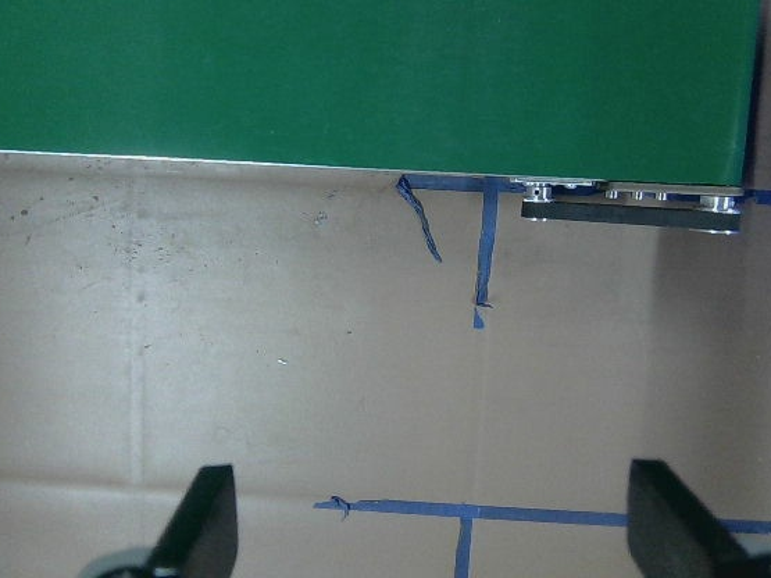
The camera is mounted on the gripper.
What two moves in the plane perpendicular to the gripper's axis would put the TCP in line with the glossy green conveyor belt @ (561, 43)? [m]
Right by 0.091 m and up by 0.148 m.
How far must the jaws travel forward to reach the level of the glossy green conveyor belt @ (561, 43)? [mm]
~226 mm.
